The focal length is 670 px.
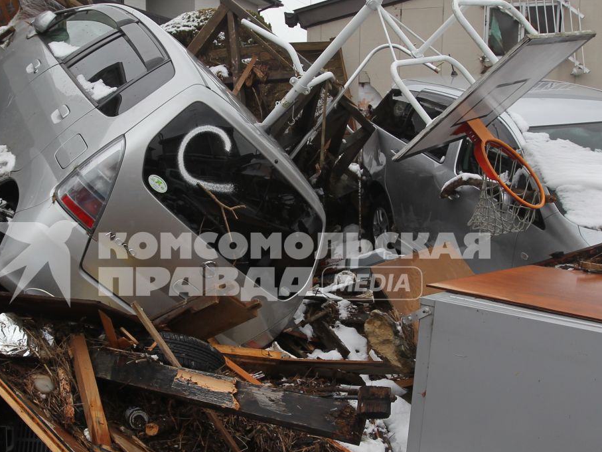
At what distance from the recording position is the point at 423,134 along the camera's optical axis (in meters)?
4.89

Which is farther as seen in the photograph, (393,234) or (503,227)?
(393,234)

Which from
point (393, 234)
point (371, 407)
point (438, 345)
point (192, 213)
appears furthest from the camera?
point (393, 234)

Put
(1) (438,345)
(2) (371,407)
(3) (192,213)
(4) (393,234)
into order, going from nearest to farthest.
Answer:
(2) (371,407), (1) (438,345), (3) (192,213), (4) (393,234)

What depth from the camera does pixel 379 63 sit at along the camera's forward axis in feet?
38.6

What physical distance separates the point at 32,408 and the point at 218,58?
209 inches

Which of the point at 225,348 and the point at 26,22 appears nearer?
the point at 225,348

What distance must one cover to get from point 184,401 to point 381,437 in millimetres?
1335

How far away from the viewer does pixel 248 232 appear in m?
4.14

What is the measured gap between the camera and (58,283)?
342 cm

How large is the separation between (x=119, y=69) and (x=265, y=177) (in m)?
1.15

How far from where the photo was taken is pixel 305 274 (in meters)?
4.72

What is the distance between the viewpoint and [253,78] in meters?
6.94

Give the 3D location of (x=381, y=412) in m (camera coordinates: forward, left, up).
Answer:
(2.62, -0.31, -0.73)

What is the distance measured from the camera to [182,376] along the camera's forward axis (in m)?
2.78

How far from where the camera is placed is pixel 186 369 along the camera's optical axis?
9.60 feet

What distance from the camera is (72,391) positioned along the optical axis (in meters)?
2.76

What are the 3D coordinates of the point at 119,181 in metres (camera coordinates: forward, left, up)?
(3.53, 0.97, 0.24)

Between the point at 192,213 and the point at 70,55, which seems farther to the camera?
the point at 70,55

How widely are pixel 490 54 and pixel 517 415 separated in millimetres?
2589

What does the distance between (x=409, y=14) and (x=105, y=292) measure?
905 centimetres

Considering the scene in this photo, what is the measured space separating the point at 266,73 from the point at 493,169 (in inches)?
116

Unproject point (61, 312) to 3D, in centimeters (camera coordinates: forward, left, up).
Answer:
(311, 115, -41)
